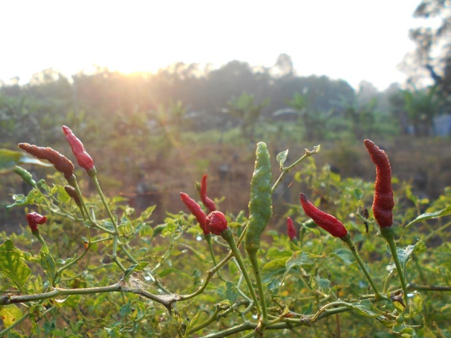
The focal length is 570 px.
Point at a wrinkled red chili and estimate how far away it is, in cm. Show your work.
Location: (382, 186)
Edges: (370, 140), (386, 226)
Apparent span = √((386 - 370)² + (226 - 140)²) = 87 px
Actual span ≈ 3.8 cm
Depth = focal length × actual span / apparent span = 570 × 3.8 / 87 = 24.9 cm
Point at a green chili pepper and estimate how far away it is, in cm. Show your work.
Location: (259, 199)
Edges: (253, 256), (265, 143)
Apparent span = √((265 - 253)² + (256 - 143)²) = 114 px
Actual span ≈ 4.1 cm
Depth = focal length × actual span / apparent span = 570 × 4.1 / 114 = 20.5 cm
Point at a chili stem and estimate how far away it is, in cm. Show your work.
Location: (242, 268)
Edges: (226, 229), (261, 315)
Apparent span = √((261 - 226)² + (315 - 229)²) = 93 px
Actual span ≈ 3.6 cm
Depth = focal length × actual span / apparent span = 570 × 3.6 / 93 = 22.1 cm
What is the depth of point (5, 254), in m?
0.235
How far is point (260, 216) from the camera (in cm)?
20.7
